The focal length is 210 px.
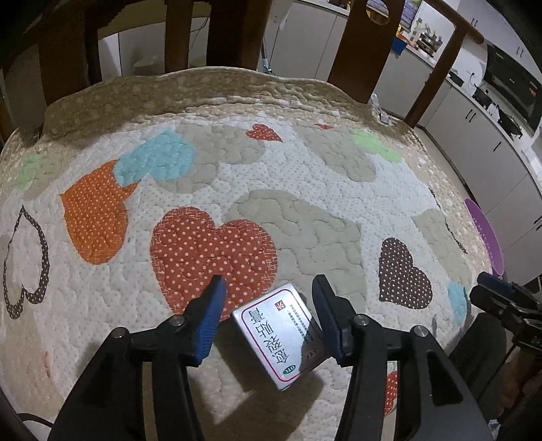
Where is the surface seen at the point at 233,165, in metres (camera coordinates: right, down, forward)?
(-0.034, -0.057, 0.189)

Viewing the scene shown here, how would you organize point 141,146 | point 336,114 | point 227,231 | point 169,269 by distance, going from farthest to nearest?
1. point 336,114
2. point 141,146
3. point 227,231
4. point 169,269

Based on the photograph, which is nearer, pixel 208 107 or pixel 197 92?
pixel 197 92

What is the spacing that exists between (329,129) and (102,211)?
30.5 centimetres

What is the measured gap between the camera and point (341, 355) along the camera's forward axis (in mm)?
64

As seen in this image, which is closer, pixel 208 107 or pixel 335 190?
pixel 335 190

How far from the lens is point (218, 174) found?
0.589ft

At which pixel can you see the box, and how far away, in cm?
(283, 333), 9.5 cm

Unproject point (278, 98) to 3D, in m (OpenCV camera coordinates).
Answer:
(0.014, -0.188, 0.267)

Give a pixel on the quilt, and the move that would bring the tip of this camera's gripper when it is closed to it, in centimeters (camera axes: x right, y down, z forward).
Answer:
[305, 189], offset (3.3, -6.9, 6.2)

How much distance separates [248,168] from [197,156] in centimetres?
5.3

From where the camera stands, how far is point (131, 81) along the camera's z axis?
17.4 cm

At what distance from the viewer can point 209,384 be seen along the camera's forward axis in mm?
95

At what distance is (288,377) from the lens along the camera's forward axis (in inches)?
3.24

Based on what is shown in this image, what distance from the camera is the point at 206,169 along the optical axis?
0.18m

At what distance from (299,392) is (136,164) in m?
0.24

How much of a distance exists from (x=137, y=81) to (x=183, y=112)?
8.3cm

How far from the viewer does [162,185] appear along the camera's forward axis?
162mm

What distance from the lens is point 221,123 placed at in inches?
9.11
